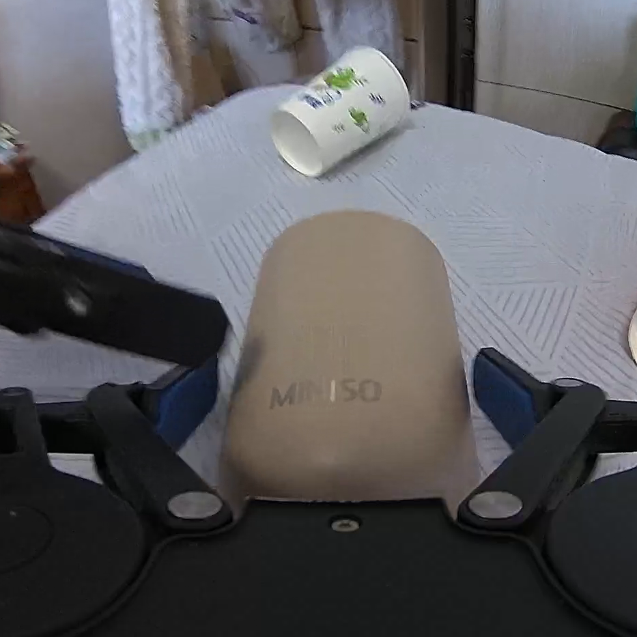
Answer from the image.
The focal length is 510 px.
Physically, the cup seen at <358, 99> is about 100 millimeters in length.
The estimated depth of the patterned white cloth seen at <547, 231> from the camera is 280 millimeters.
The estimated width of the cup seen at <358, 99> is 56 millimeters.
